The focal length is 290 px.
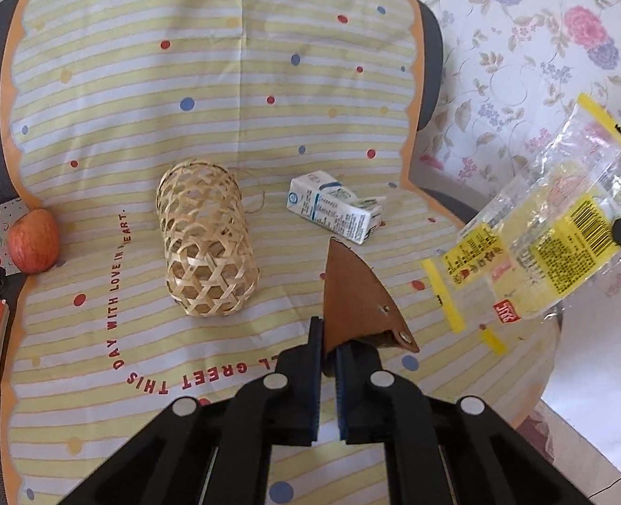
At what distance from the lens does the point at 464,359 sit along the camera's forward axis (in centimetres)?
21.2

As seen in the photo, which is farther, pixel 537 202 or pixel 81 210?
pixel 81 210

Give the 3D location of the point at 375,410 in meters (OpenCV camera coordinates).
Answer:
(0.017, 0.042, 0.067)

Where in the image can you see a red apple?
(34,241)

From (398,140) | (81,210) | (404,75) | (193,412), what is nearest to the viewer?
(193,412)

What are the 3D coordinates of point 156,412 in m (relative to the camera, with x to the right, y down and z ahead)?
(-0.100, 0.102, 0.146)

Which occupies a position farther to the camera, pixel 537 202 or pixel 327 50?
pixel 327 50

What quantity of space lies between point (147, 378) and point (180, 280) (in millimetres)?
75

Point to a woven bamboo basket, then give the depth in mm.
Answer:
(205, 239), 174 mm

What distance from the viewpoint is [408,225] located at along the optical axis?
0.369m

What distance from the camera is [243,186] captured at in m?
0.352

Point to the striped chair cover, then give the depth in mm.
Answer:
(140, 80), 207 mm

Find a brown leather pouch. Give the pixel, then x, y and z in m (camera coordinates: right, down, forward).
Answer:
(355,300), at (0.020, 0.021, 0.125)

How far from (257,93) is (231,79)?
0.036 m

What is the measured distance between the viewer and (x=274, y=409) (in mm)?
68

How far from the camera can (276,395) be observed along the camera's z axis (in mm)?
70

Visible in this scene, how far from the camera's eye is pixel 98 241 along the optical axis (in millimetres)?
279

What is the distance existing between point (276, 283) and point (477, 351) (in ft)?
0.634

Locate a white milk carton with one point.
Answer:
(334, 209)

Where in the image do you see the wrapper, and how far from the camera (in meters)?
(548, 239), 0.160 meters

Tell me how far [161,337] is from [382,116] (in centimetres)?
40.1

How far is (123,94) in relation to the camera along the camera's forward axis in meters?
0.207

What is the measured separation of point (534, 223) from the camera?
171 millimetres
